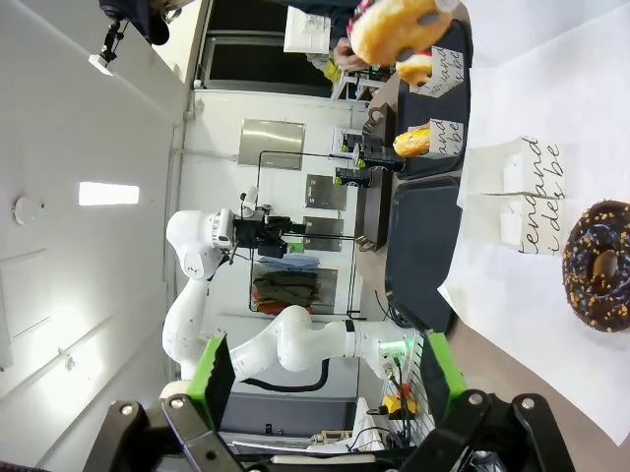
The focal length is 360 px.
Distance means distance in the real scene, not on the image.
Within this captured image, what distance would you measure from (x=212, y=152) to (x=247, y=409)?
8.997ft

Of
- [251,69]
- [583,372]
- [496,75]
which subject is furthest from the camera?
[251,69]

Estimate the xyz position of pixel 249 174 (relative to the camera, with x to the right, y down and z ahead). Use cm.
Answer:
(-62.3, -75.3, 363.1)

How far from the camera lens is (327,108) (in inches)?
137.77

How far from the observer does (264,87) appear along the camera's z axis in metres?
3.493

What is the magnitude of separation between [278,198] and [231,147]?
2.411 ft

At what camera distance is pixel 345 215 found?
11.943 feet

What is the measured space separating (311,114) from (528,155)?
350.9 centimetres

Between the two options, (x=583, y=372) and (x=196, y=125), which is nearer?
(x=583, y=372)

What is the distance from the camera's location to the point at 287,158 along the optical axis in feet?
11.766

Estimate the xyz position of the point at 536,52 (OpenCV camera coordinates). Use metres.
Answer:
(0.219, -0.188, 0.260)

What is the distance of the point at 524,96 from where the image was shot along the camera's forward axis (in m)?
0.289

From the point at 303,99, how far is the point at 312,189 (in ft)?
3.094

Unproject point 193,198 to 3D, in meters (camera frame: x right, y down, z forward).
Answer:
(-1.257, -0.531, 3.722)

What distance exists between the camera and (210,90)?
3.511 m

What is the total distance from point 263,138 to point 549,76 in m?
3.526

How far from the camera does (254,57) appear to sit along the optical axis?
344.4 cm

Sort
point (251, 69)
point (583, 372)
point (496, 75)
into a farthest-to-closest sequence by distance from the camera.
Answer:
point (251, 69) > point (496, 75) > point (583, 372)

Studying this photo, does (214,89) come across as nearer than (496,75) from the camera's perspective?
No

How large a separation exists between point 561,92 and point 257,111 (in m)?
3.615

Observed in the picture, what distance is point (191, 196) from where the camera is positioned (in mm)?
3720

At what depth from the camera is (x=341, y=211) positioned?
3633 mm

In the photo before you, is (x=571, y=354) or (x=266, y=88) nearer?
(x=571, y=354)
